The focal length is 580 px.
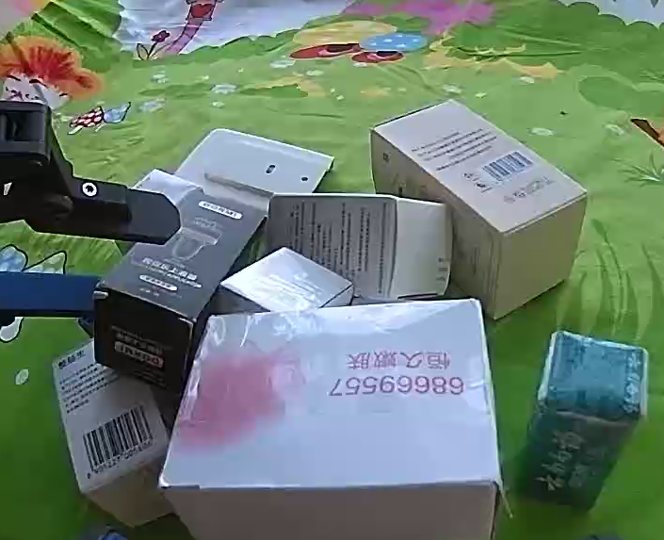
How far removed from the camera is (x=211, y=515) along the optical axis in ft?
0.465

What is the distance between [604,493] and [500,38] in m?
0.374

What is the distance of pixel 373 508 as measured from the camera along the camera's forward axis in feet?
0.433

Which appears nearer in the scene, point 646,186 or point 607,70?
point 646,186

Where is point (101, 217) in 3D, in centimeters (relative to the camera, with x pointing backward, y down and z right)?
(-17.3, -1.8, -7.2)

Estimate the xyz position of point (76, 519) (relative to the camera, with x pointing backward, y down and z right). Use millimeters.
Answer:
(-214, 103, -111)

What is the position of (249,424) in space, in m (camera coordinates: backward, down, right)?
(-0.148, 0.040, -0.022)

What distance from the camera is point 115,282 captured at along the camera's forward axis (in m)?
0.190

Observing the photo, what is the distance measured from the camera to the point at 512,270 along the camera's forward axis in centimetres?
22.8

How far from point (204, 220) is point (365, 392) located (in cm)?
12.0

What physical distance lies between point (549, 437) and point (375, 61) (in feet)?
1.174

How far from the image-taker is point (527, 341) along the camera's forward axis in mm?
238

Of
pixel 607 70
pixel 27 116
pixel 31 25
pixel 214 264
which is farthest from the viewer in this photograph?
pixel 31 25

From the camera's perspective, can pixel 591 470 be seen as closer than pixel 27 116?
No

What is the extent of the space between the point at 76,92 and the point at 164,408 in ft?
1.371

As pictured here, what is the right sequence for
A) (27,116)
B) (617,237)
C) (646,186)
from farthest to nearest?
1. (646,186)
2. (617,237)
3. (27,116)

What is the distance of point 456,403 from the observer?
14.2 centimetres

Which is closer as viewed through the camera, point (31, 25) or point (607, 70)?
point (607, 70)

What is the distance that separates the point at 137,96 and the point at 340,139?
21.5 centimetres

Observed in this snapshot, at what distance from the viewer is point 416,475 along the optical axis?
12.7 cm

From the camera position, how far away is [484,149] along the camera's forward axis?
0.250m

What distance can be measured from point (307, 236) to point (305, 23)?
0.361 meters

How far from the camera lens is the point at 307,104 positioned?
404 millimetres
